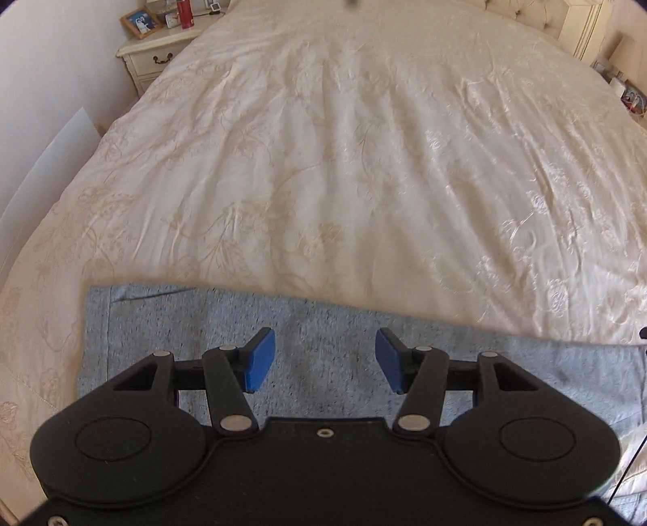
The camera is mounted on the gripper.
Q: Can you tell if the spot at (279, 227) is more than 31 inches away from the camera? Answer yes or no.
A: no
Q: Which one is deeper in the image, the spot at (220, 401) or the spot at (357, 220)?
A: the spot at (357, 220)
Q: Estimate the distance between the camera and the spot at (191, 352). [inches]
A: about 10 inches
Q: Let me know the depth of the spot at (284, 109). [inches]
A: about 17 inches
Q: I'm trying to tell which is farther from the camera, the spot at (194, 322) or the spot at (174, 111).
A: the spot at (174, 111)
